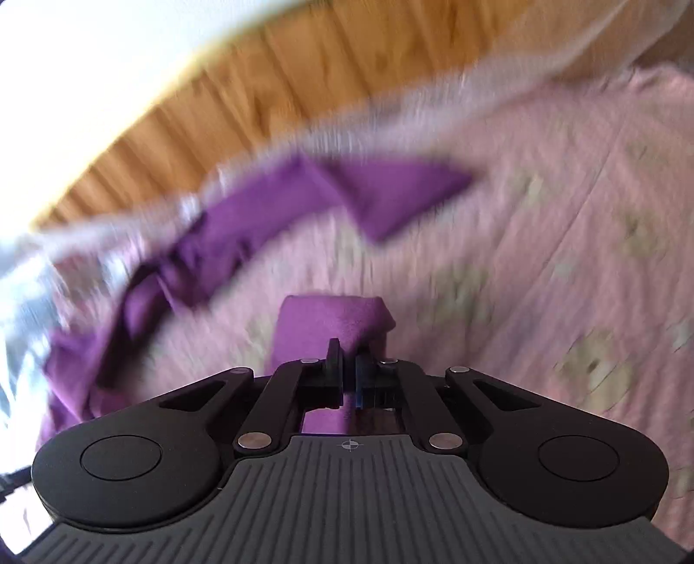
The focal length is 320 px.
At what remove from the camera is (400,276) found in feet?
0.92

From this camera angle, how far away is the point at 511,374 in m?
0.19

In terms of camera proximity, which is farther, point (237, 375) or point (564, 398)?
point (564, 398)

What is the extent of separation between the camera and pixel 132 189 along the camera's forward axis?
1.320 ft

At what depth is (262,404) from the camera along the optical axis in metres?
0.07

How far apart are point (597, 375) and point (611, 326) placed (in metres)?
0.04

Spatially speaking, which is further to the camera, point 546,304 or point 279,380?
point 546,304

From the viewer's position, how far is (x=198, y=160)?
15.21 inches

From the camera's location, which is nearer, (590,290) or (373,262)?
(590,290)

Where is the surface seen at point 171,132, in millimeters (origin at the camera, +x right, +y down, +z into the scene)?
(-248, -209, 349)

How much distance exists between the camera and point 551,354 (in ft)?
0.61

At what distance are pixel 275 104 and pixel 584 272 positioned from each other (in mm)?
376

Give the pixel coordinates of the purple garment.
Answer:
[334,317]

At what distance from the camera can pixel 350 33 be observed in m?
0.28

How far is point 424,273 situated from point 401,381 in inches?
7.70

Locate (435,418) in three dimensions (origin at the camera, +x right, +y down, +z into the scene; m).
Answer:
(0.018, 0.029, 0.066)

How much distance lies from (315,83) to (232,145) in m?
0.14

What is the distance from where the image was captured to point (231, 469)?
5.0 cm
